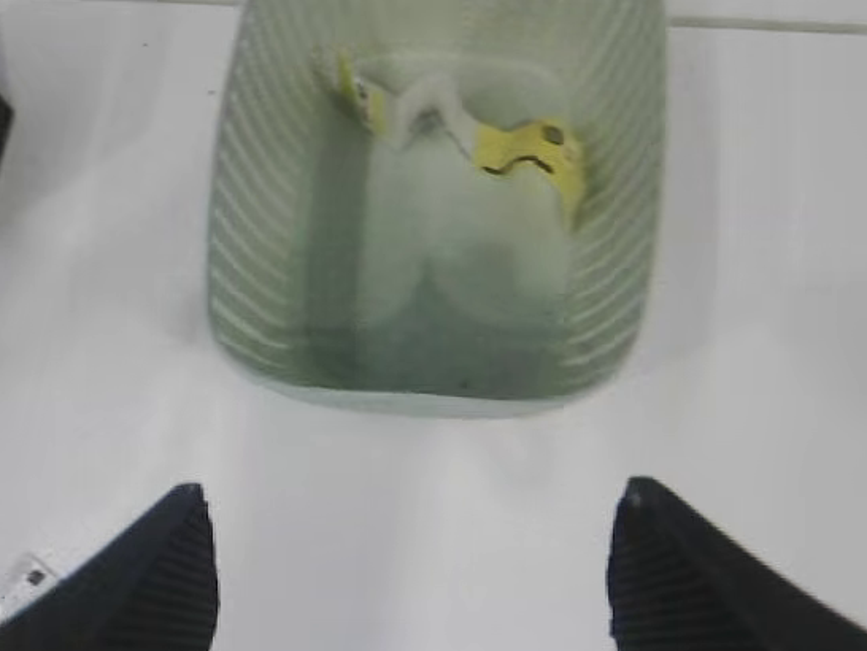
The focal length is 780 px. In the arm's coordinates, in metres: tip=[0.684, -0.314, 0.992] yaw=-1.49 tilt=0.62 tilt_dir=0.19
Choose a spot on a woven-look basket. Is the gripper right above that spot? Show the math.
Woven-look basket: at (408, 281)
Going straight down, the gripper lands at: (439, 493)
Error right in the picture ≈ -0.012 m
Error up in the picture ≈ 0.093 m
Picture right, in the arm's axes = (cos(yaw), sin(yaw)) = (cos(-1.49), sin(-1.49)) = (0.081, -0.997)
Picture up, in the arm's axes = (-sin(yaw), cos(yaw)) = (0.997, 0.081)
Move = error right × picture right + error up × picture up = -0.012 × (0.081, -0.997) + 0.093 × (0.997, 0.081) = (0.092, 0.019) m
Goal = tip + move = (0.684, -0.314) + (0.092, 0.019) = (0.776, -0.295) m
Distance to move = √(0.092² + 0.019²) = 0.094 m
Lined up (within 0.02 m)? 0.094 ≥ 0.02, so no
